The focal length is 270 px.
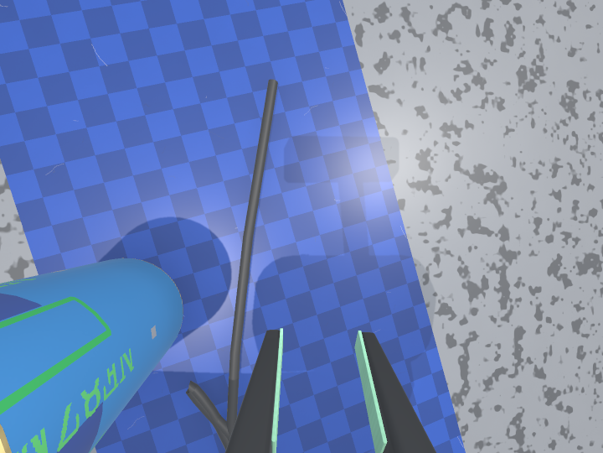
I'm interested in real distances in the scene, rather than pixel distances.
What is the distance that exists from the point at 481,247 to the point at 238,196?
7.02 inches

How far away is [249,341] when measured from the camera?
0.174 meters

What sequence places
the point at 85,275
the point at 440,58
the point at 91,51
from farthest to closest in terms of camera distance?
the point at 440,58, the point at 91,51, the point at 85,275

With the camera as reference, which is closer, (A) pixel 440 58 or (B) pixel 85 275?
(B) pixel 85 275

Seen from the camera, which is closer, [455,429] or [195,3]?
[195,3]

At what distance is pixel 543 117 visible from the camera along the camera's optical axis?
208 millimetres

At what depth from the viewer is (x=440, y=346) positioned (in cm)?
19.4

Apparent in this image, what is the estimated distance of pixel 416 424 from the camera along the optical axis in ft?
0.211

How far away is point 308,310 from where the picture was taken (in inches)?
7.07

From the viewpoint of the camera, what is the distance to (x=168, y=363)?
16.7 centimetres

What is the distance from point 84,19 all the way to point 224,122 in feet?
0.323

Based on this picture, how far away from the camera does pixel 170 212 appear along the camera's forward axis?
16.7 centimetres

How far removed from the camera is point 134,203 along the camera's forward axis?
0.164 metres

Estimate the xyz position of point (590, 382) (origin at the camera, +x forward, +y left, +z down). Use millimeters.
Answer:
(213, -228, 123)

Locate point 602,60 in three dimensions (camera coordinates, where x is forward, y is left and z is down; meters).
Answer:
(0.216, -0.240, -0.132)

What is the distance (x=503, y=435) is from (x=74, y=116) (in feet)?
1.191

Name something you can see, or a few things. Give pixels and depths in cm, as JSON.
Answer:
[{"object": "can", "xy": [79, 351], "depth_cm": 7.7}]

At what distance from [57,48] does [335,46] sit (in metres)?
0.169
